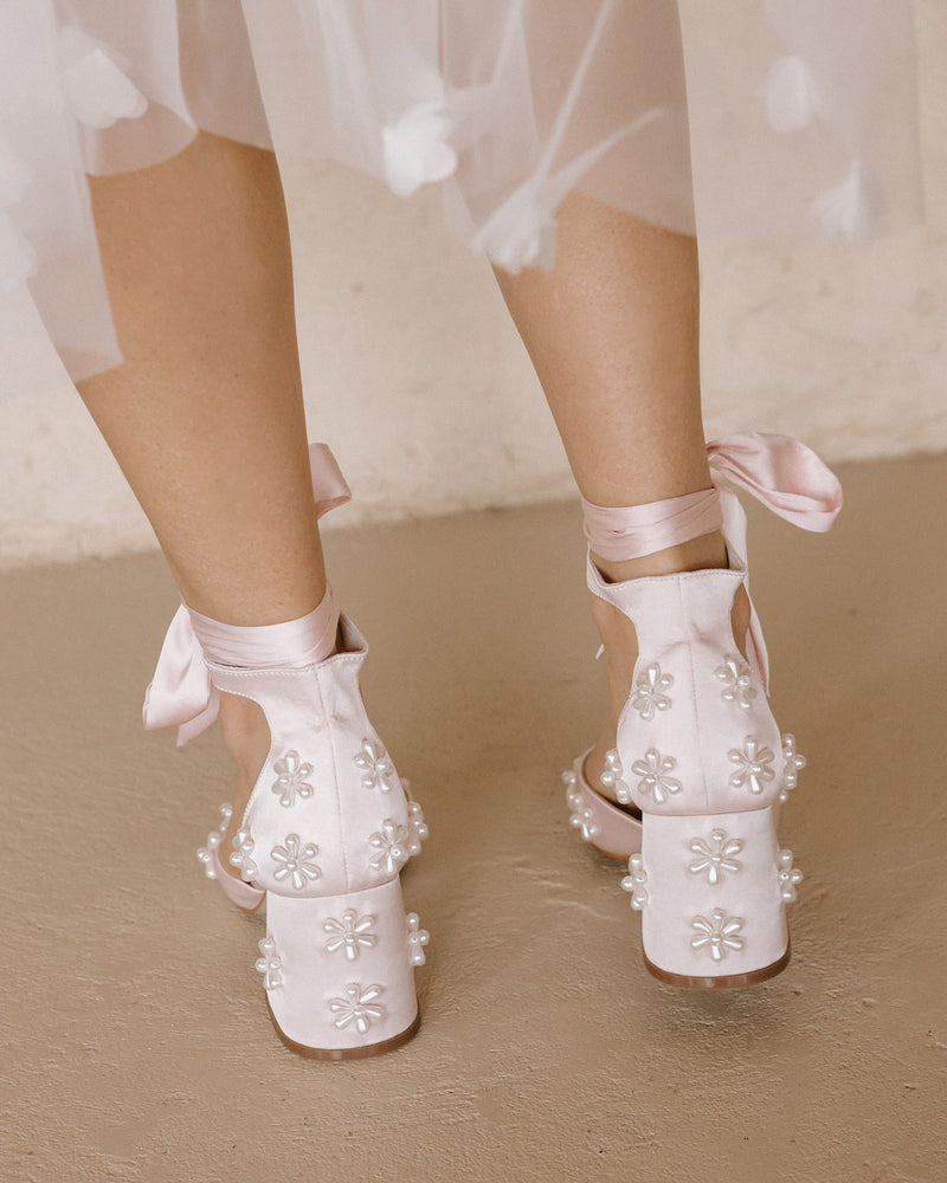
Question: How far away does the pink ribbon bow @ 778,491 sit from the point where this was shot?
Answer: around 0.805 metres

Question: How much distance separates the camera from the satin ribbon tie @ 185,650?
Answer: around 0.821 metres

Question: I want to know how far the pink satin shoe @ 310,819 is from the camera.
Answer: around 0.728 metres

